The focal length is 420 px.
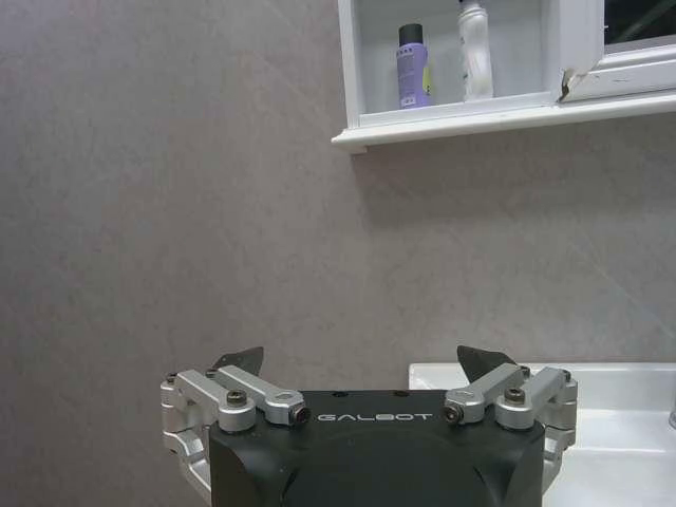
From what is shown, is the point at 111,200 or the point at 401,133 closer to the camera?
the point at 401,133

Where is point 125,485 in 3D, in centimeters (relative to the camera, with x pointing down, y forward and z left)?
(49.5, 89.6, 47.3)

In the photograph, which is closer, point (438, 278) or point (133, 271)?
point (438, 278)

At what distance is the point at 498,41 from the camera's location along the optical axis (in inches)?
24.35

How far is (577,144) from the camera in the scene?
2.004ft

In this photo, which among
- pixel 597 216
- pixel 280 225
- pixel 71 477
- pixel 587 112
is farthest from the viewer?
pixel 71 477

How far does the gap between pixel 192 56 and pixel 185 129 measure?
4.92 inches

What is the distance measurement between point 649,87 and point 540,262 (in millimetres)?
269

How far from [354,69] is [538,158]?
30.7 cm

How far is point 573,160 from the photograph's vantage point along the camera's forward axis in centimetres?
61.5

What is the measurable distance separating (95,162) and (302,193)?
1.372 feet

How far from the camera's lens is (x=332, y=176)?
2.301 ft

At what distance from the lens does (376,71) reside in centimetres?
66.1

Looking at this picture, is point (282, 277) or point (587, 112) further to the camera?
point (282, 277)

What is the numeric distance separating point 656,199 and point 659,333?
0.205 m

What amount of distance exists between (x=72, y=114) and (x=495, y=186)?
78.5 cm

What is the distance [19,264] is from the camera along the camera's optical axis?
85.7 cm

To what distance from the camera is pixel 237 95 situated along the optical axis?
714 millimetres

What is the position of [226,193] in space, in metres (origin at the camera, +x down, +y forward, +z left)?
(-0.118, 0.746, 0.206)

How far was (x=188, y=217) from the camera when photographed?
0.768 meters

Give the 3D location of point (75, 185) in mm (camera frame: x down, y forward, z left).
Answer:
(-145, 804, 521)

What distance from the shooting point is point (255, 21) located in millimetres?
688

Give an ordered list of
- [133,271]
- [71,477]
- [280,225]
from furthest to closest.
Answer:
[71,477] > [133,271] > [280,225]
